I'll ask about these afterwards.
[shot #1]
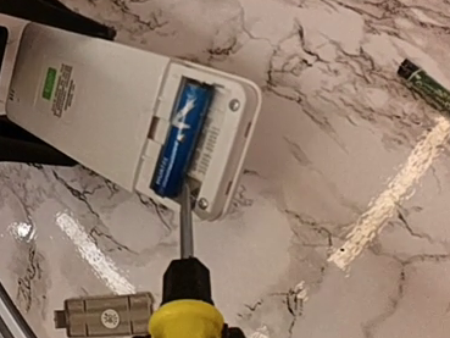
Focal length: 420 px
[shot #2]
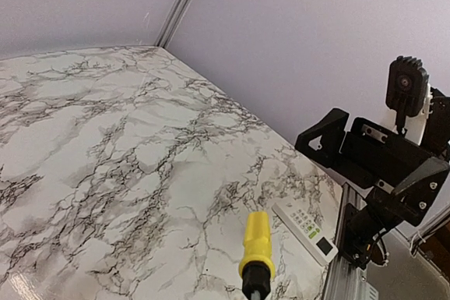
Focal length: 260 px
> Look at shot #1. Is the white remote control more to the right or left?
Left
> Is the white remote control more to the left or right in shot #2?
Right
